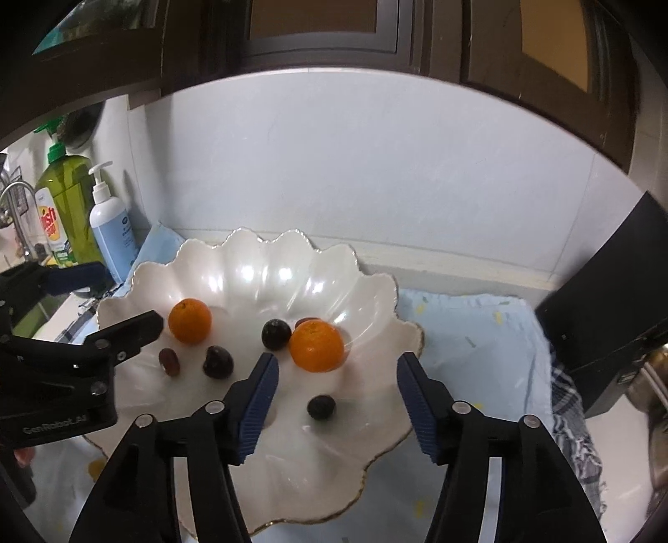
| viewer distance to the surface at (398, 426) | 12.3 centimetres |
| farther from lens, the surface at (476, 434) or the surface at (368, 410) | The surface at (368, 410) |
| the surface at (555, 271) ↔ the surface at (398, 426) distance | 32.5 centimetres |
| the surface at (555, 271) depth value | 26.7 centimetres |
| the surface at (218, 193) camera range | 26.7 centimetres |
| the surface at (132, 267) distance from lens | 28.2 centimetres |
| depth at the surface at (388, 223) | 27.0 centimetres |
